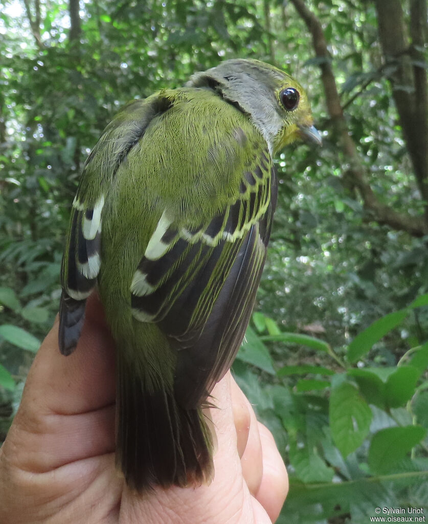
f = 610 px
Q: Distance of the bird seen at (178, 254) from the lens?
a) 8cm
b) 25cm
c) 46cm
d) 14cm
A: d
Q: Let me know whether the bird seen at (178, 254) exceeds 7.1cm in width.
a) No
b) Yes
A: a
